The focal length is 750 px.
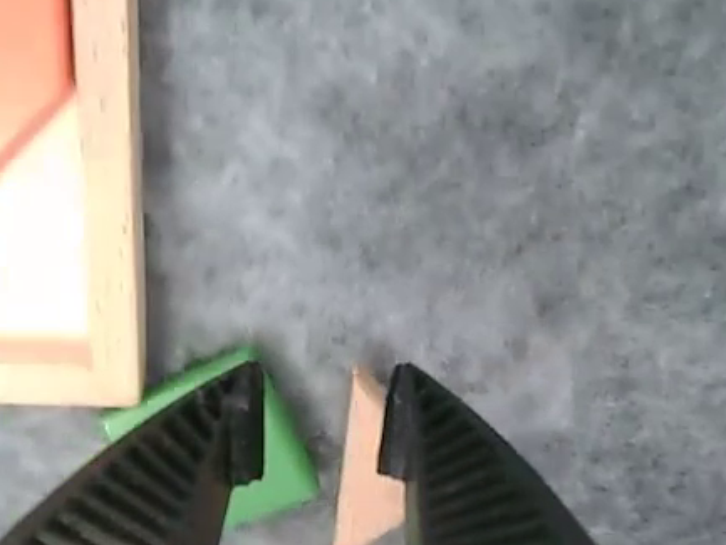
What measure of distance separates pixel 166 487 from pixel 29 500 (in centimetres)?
9.1

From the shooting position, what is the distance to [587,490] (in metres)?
0.17

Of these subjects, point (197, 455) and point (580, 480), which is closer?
point (197, 455)

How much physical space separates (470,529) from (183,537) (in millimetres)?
34

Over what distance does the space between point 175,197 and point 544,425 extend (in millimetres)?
93

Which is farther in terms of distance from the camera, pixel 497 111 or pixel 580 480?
pixel 580 480

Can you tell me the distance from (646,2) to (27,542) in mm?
131

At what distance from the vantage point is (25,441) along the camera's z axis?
0.535 feet

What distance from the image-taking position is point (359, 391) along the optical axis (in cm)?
16.0

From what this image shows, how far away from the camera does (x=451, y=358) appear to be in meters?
0.16

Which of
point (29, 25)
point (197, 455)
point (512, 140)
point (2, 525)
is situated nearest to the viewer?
point (197, 455)

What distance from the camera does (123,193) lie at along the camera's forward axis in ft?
0.45

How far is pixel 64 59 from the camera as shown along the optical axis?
12.8 centimetres

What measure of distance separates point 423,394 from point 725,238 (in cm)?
7.5

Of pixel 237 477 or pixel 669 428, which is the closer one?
pixel 237 477

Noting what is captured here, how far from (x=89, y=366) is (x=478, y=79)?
9.4cm

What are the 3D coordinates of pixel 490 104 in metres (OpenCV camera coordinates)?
(0.024, -0.032, 0.144)

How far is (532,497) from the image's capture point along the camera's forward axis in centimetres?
9.8

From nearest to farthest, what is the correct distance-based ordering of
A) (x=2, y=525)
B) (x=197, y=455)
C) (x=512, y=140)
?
(x=197, y=455) → (x=512, y=140) → (x=2, y=525)

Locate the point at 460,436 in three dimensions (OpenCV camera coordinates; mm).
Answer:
(14, 24, 111)

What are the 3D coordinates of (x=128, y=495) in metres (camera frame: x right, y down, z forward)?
(-0.029, 0.028, 0.093)

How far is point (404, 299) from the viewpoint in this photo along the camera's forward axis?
158 millimetres

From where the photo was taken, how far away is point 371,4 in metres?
0.14
